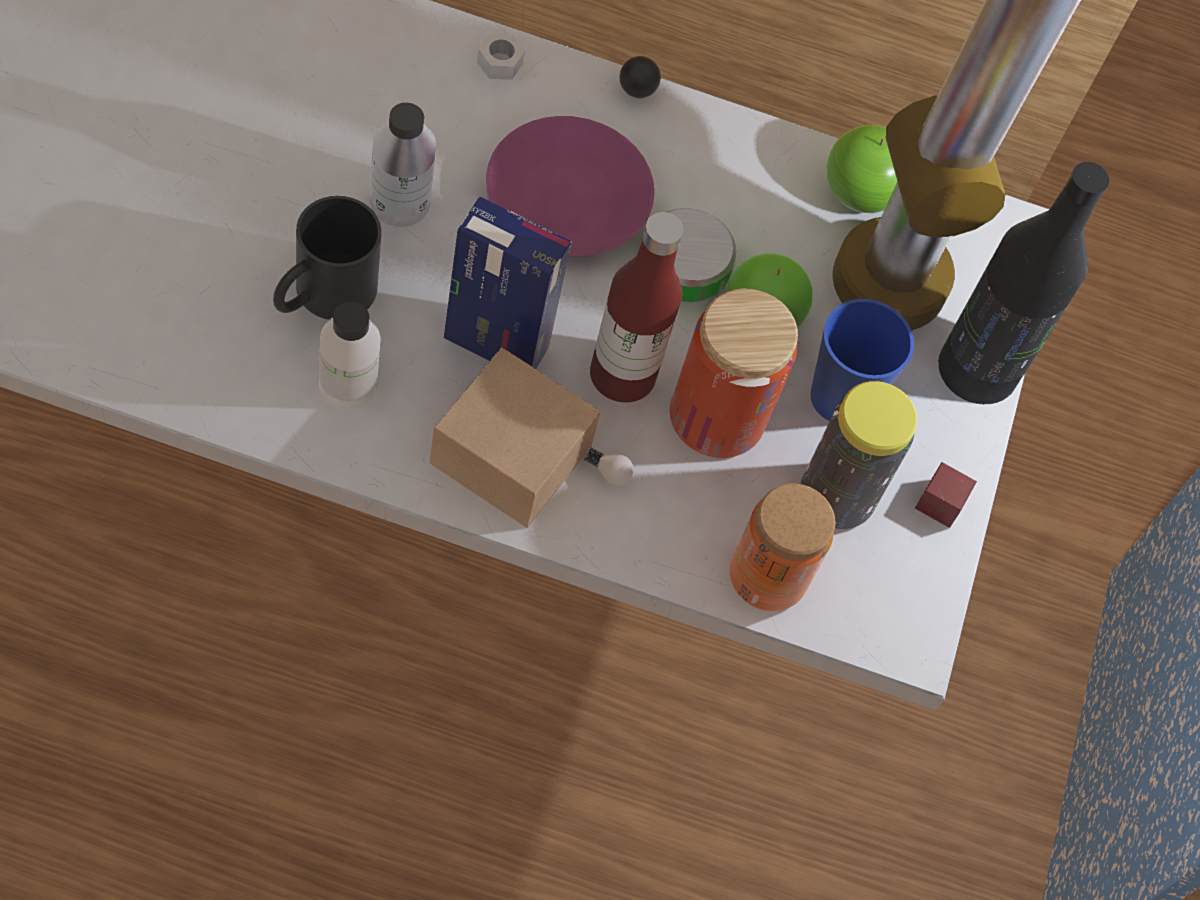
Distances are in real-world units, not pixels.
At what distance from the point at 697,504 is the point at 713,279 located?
0.701 ft

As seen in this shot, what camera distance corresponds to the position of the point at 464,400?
5.642ft

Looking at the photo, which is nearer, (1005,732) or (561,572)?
(561,572)

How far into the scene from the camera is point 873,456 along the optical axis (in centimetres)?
166.7

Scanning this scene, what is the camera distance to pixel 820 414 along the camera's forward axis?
1.835 m

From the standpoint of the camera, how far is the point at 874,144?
1891 millimetres

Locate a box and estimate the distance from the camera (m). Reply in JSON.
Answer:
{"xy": [513, 437], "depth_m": 1.709}

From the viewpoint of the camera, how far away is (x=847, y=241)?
6.189 feet

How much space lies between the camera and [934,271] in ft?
6.179

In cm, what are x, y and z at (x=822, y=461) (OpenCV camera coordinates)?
(18.6, 1.0, 171.8)

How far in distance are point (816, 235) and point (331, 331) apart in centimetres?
49.3

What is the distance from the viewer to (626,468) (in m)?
1.757

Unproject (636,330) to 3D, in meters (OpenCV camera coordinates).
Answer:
(0.030, -0.099, 1.709)

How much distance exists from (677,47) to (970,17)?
1.139 ft

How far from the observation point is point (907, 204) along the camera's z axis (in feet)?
5.666

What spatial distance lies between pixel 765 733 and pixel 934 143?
89.4 cm

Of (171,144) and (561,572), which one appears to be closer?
(561,572)

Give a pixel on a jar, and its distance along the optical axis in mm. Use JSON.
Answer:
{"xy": [862, 450], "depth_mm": 1663}

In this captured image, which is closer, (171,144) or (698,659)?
(171,144)
